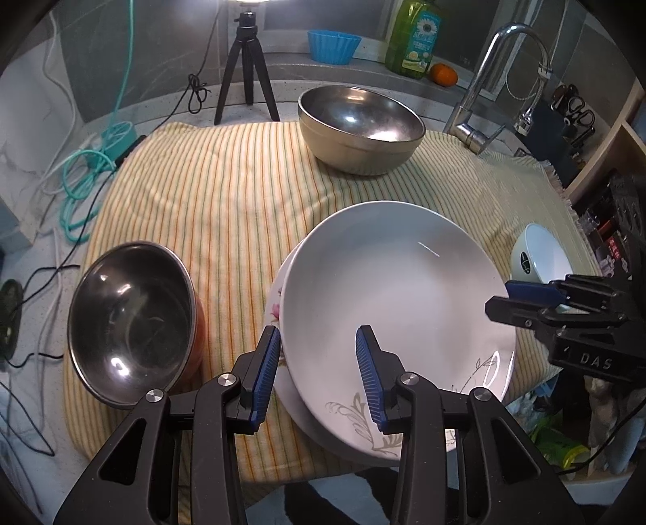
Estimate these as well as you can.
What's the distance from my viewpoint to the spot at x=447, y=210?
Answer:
26.5 centimetres
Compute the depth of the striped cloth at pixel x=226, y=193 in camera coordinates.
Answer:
23.4 centimetres
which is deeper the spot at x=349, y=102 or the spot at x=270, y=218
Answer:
the spot at x=349, y=102
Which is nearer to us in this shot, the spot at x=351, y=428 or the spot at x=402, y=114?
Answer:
the spot at x=351, y=428
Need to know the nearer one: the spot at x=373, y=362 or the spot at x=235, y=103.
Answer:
the spot at x=373, y=362
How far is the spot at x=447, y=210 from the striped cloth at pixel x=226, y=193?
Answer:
25.2 centimetres
